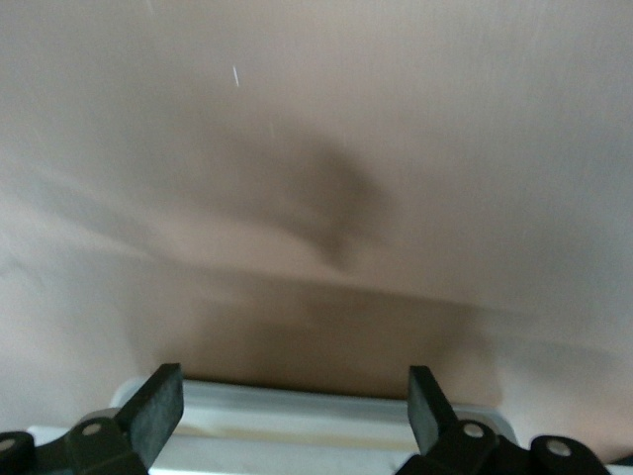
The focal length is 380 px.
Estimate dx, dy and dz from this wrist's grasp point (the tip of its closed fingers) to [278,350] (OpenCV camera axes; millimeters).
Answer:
(-17, 10, 90)

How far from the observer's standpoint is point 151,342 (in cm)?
25.7

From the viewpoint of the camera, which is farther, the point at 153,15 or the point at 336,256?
the point at 336,256

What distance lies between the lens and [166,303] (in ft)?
0.750

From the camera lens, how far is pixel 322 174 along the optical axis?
0.166m

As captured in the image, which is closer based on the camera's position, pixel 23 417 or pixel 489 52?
pixel 489 52

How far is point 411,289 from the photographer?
0.210 metres

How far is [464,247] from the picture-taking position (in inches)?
7.43

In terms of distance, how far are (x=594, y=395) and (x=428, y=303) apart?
165 millimetres

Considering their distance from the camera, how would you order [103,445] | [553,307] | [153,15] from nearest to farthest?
1. [103,445]
2. [153,15]
3. [553,307]

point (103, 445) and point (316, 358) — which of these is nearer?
point (103, 445)

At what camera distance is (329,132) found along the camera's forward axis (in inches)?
6.05

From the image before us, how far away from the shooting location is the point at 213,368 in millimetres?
273

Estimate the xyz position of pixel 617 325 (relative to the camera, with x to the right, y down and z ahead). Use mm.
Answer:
(173, 48, 221)

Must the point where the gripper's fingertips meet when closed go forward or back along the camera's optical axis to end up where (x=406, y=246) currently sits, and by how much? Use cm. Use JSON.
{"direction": "forward", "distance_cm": 2.6}

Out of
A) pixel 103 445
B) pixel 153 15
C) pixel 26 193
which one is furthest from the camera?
pixel 26 193

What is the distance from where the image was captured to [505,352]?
0.244m

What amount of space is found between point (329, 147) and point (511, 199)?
0.084 metres

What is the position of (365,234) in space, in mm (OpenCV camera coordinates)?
(22, -4, 187)

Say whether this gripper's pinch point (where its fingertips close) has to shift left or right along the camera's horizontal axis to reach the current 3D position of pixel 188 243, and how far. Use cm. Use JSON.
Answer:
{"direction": "left", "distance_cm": 5.7}

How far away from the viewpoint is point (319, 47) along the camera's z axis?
13.3cm

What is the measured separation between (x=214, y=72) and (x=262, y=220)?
0.226 ft

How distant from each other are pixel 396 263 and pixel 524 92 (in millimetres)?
95

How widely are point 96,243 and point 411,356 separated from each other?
0.656ft

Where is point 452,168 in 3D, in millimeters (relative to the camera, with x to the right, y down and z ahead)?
(56, -31, 161)

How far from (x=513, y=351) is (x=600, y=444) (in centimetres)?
17.3

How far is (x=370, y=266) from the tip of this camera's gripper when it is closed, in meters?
0.071
